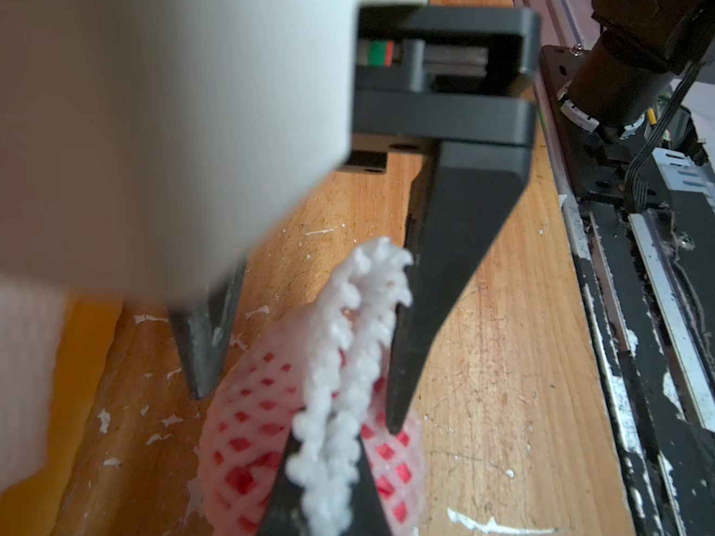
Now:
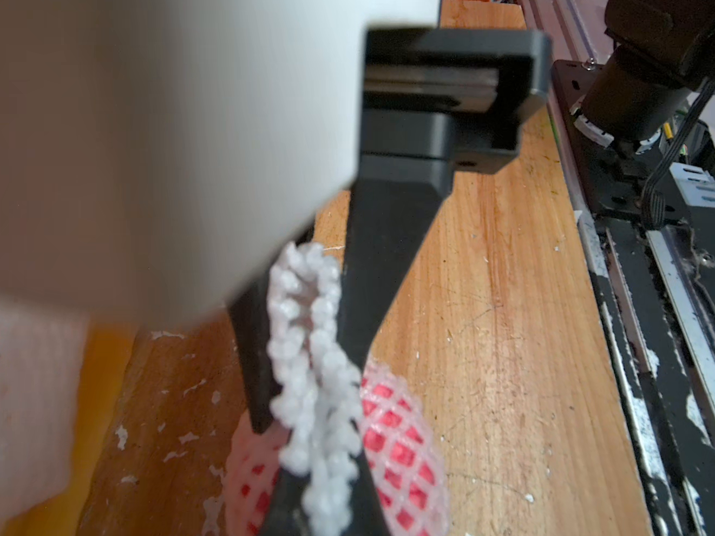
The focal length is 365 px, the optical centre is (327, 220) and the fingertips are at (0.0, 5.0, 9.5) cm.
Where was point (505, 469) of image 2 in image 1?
[487, 446]
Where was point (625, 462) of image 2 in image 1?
[603, 437]
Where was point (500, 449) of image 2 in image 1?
[482, 427]
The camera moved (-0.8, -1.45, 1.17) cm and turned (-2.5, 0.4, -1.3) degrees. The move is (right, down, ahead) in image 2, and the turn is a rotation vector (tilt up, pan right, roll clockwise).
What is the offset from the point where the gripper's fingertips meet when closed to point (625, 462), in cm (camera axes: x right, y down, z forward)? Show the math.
Match in image 1: (603, 437)
Lens distortion: small
Without the rotation = (603, 437) rotated by (2.5, -0.4, 1.3) degrees = (588, 421)
Disparity in y = 421 − 462 = -41 px
Pixels from centre = 421 − 220 = 201 px
Depth = (focal length × move down − pixels from centre × move ahead) / disparity = (365 × (-1.45) − 201 × 1.17) / (-41) = (-529.25 − 235.17) / (-41) = -764.42 / (-41) = 18.6 cm
Right of the camera ≈ 15.3 cm
Down from the camera ≈ 11.6 cm
Offset = (right, down, depth) − fingertips = (15.3, 11.6, 18.6) − (0.0, 5.0, 9.5) = (15.3, 6.6, 9.1) cm
Would the fingertips close on that exact spot? no
